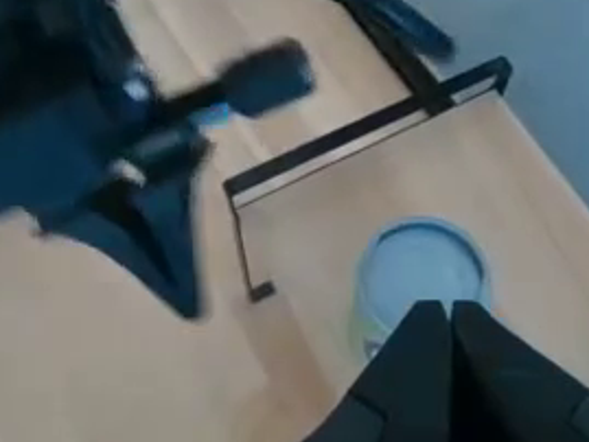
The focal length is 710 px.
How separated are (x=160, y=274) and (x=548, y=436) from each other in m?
0.26

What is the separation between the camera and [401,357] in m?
0.08

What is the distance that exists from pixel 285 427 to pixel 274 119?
274mm

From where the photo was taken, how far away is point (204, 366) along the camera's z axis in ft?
1.80

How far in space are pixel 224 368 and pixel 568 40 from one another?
1.52 m

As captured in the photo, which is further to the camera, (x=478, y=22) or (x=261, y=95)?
(x=478, y=22)

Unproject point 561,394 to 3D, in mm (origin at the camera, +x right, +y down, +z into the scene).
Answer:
(28, 18, 70)

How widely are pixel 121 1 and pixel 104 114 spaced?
530 mm

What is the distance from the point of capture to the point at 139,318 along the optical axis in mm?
567

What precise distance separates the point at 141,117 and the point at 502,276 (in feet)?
0.79

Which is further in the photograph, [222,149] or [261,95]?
[222,149]

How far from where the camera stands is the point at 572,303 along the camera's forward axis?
40.3 cm

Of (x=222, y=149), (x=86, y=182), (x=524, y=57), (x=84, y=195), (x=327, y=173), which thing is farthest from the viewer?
(x=524, y=57)

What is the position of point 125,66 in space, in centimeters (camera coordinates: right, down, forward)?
(-6.0, -5.6, 26.4)

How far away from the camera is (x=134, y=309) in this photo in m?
0.57

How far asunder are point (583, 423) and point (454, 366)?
20mm

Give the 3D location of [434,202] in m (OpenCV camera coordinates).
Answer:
(0.089, -0.012, 0.437)

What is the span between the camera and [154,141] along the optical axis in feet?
0.93

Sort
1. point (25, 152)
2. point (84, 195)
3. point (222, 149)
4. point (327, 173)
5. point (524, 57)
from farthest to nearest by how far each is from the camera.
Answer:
point (524, 57) > point (222, 149) > point (327, 173) > point (84, 195) > point (25, 152)

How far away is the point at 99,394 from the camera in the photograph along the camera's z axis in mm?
542

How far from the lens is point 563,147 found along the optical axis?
5.228 ft

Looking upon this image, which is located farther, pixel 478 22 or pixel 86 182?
pixel 478 22

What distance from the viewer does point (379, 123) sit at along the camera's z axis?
1.414 feet
